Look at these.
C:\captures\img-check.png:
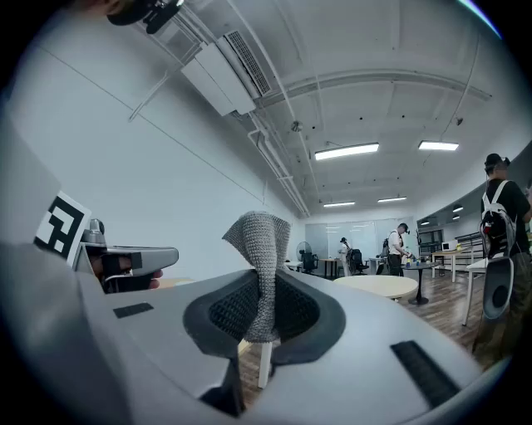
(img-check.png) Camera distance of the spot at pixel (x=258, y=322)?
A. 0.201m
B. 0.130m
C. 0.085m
C
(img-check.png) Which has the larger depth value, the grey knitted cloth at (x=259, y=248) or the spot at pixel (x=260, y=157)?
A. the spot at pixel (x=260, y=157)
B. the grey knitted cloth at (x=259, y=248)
A
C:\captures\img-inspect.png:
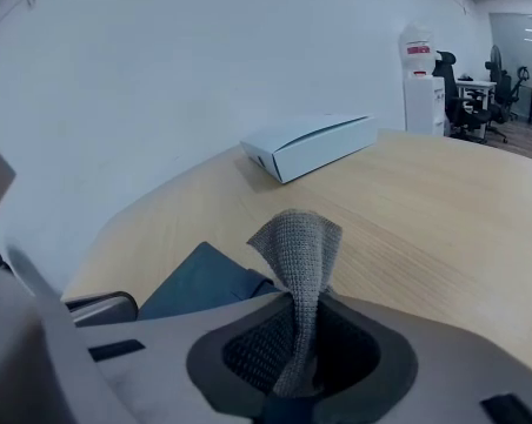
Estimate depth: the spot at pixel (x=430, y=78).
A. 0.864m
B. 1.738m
A
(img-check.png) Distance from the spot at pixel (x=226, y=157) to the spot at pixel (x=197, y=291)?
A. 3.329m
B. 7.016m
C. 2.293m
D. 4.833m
C
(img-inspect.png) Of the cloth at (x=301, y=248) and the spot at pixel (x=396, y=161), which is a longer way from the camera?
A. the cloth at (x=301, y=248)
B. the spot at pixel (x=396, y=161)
B
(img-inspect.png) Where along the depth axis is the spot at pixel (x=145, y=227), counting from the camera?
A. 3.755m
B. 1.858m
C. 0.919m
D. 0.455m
D
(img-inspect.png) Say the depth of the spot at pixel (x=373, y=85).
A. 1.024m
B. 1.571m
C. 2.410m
A
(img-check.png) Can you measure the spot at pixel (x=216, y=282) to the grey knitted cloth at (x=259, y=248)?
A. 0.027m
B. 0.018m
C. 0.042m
C
